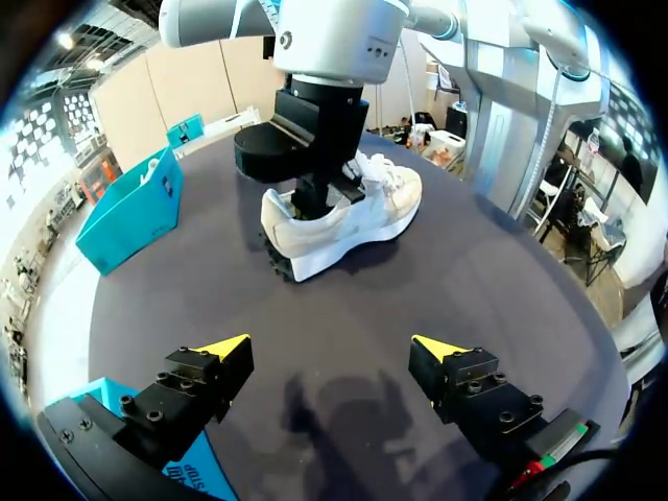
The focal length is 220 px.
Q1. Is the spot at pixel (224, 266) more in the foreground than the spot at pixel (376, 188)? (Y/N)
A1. N

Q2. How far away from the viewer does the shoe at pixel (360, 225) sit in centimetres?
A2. 29.4 centimeters

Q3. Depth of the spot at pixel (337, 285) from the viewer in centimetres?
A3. 29.8 centimeters

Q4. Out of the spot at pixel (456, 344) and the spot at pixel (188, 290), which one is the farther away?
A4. the spot at pixel (188, 290)

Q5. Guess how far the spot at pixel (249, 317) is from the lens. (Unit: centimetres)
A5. 27.5 centimeters

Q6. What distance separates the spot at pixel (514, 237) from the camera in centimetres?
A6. 31.8 centimeters

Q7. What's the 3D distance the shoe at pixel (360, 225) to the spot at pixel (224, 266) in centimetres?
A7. 22.9 centimeters

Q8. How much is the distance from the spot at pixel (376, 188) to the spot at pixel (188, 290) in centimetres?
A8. 33.6 centimeters

